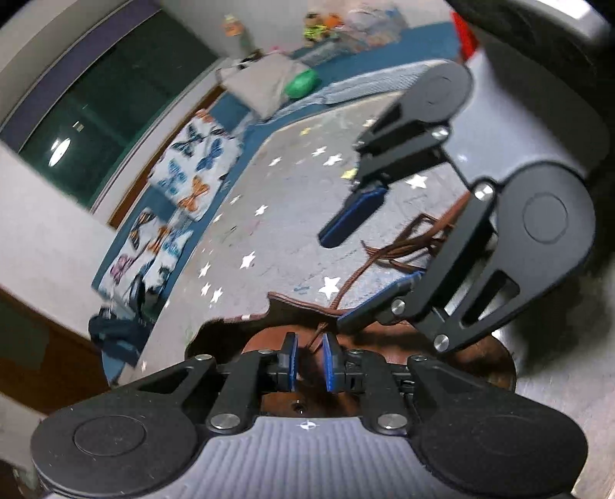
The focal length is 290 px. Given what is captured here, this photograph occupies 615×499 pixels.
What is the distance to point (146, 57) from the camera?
6.034 ft

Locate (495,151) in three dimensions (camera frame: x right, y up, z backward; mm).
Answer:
(75, 48, -90)

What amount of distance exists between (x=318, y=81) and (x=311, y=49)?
18.60 inches

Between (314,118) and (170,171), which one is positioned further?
(170,171)

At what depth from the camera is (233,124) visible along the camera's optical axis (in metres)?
1.836

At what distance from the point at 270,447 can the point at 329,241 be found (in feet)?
0.498

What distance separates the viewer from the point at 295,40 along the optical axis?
1829mm

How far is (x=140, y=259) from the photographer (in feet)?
4.931

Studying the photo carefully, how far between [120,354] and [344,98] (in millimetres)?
1734

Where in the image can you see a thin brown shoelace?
(346, 284)

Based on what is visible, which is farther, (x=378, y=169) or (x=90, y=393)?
(x=90, y=393)

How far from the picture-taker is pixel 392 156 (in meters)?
0.137

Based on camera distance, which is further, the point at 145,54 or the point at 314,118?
the point at 145,54

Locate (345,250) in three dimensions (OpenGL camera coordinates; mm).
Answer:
(37, 21, -295)

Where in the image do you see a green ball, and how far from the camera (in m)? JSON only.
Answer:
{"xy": [303, 82], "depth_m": 1.587}

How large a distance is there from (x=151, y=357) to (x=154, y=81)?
276.2cm

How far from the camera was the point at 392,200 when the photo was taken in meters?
0.288

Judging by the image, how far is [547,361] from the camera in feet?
0.420

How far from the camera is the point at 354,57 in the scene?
1.496 meters
